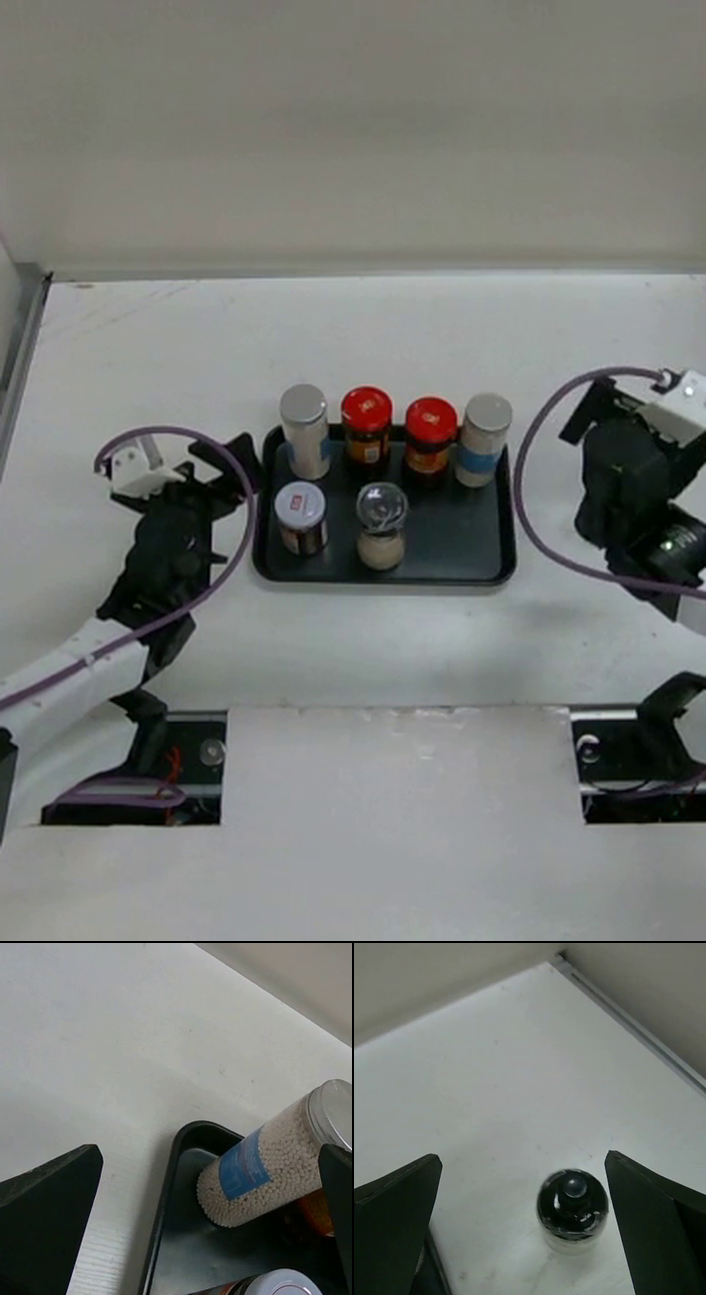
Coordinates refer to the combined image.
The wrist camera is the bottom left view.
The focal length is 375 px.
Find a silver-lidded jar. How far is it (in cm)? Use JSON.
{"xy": [292, 1140], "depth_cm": 23.5}
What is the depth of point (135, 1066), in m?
0.351
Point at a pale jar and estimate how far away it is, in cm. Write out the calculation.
Pixel: (275, 1159)
Opposite edges: (269, 1120), (306, 1195)
Size in pixels = sqrt((306 - 269)**2 + (1195 - 1120)**2) = 84 px
Physical size ~ 5.6 cm
Distance = focal length * physical size / size in pixels = 375 * 5.6 / 84 = 25.0 cm
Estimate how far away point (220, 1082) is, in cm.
40.7
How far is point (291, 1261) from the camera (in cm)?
34.0
